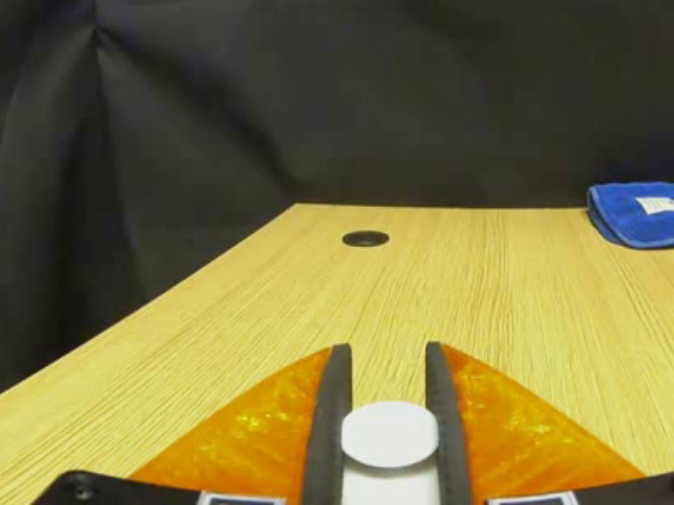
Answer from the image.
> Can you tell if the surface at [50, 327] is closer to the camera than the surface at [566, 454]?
nope
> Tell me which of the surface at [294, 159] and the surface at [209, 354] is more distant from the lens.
Ranking the surface at [294, 159] and the surface at [209, 354] by depth, the farther comes out as the surface at [294, 159].
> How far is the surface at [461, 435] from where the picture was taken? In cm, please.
Along the camera's viewing axis, the surface at [461, 435] is 10.9 centimetres out.
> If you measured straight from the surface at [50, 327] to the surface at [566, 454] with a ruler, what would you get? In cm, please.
Going straight from the surface at [50, 327] to the surface at [566, 454] covers 66.7 centimetres.
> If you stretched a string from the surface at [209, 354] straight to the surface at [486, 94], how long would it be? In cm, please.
The segment joining the surface at [209, 354] and the surface at [486, 94] has a length of 48.3 centimetres.
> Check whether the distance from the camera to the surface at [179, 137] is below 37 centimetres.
nope
